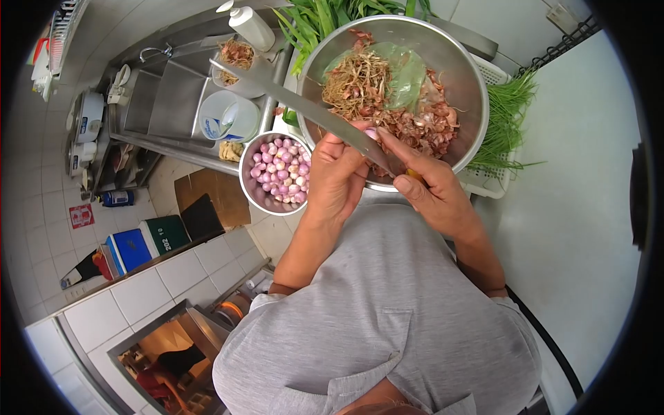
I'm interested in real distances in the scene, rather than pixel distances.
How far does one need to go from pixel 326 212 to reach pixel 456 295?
0.669 ft

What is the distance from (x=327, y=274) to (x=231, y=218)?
1555 millimetres

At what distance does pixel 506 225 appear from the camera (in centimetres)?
36.7

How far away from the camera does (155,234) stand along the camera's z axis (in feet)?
4.608

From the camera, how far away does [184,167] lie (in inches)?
67.87

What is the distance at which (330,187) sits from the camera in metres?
0.249

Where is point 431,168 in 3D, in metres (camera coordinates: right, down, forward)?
(0.118, -0.031, 0.208)

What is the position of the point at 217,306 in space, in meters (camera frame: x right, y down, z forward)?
(-0.562, 0.584, 0.920)

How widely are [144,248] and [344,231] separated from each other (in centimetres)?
179.8

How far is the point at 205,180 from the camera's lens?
1.662 metres

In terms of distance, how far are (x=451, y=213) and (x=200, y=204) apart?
1.943 m

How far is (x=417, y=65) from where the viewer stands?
0.984 feet

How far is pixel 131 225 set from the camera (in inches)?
50.43

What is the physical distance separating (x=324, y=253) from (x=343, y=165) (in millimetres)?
167

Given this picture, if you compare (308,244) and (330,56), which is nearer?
(308,244)

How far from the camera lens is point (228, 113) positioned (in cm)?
57.5

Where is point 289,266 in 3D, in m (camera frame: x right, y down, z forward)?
(-0.061, 0.125, 0.366)

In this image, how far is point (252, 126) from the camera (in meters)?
0.612

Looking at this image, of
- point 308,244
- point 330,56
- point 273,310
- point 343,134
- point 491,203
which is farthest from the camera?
point 491,203

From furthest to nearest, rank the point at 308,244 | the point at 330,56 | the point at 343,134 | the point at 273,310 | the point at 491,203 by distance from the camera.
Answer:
the point at 491,203
the point at 330,56
the point at 308,244
the point at 273,310
the point at 343,134

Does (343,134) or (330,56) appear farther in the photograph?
(330,56)

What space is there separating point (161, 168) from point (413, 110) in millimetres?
2187
